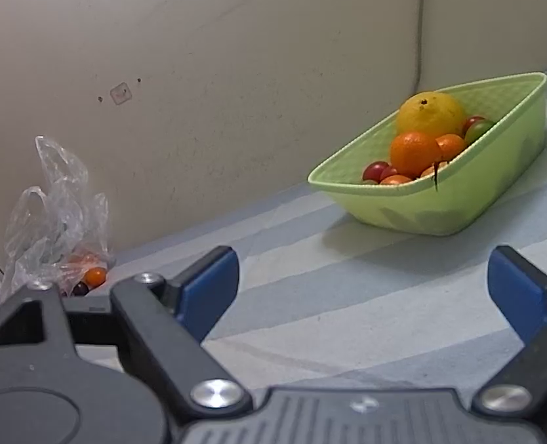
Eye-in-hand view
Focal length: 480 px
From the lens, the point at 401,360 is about 250 mm away.
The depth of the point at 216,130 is 642 mm.
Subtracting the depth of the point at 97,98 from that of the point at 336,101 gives -90 mm.
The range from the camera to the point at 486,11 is 476 mm.
